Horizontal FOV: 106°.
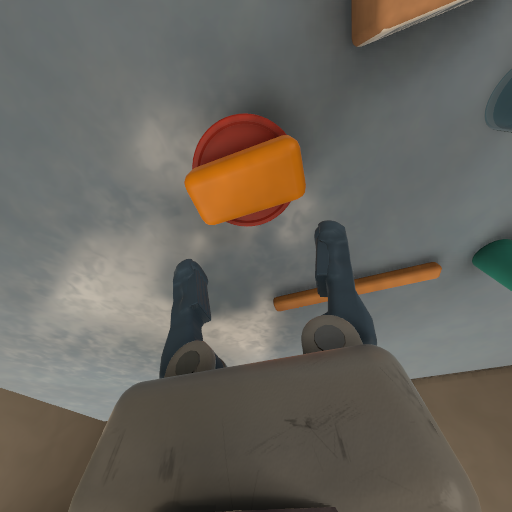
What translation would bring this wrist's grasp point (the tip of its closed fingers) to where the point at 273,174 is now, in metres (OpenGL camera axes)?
(0.013, 0.063, -0.028)

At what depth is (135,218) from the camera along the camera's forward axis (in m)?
0.276

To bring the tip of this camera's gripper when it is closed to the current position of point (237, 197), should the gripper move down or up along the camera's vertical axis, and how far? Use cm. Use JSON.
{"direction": "up", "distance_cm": 4.8}

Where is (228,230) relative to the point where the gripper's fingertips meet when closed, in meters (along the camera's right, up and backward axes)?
(-0.042, 0.038, -0.169)

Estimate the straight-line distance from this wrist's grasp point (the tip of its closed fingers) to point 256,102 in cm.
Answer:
17.8

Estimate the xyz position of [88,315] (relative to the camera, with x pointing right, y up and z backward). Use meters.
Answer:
(-0.358, -0.127, -0.408)

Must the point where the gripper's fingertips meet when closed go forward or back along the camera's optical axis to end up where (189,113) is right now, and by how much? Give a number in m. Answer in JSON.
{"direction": "forward", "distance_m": 0.082}

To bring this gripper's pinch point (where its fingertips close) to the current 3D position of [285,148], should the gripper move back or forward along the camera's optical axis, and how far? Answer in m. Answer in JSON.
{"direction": "forward", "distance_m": 0.019}

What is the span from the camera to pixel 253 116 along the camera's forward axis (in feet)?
0.516

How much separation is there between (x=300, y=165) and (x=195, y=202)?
0.303 ft

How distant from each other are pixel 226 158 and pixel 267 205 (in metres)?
0.050

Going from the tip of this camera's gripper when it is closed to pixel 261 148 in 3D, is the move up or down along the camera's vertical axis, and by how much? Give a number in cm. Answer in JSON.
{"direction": "up", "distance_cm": 8.1}

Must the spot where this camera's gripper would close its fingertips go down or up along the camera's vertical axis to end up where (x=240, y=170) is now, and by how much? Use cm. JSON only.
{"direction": "up", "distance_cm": 6.5}

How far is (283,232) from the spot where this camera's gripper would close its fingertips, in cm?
18.2

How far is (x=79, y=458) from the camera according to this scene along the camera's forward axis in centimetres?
225.2

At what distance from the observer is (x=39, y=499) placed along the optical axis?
1886 mm

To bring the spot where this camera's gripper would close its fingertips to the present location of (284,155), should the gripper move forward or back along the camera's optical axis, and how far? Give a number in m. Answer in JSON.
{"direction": "forward", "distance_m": 0.020}

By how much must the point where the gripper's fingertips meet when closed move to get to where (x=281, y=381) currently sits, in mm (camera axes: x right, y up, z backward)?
(5, -29, 81)

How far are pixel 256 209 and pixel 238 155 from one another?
4.5 centimetres

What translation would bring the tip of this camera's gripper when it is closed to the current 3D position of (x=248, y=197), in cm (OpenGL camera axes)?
(-0.7, 4.8, -3.9)
